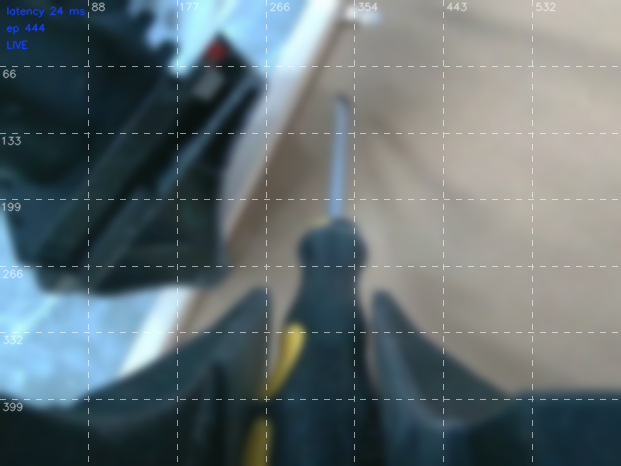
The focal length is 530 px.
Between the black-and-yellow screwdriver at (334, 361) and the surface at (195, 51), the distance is 0.09 meters.
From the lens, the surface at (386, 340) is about 0.10 meters away.
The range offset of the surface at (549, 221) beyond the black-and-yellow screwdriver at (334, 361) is 0.10 meters.
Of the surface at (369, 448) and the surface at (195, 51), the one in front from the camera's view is the surface at (369, 448).
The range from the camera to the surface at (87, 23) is 0.16 meters.
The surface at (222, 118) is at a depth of 0.17 meters.
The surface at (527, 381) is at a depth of 0.21 meters.
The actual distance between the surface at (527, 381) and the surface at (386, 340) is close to 0.14 meters.
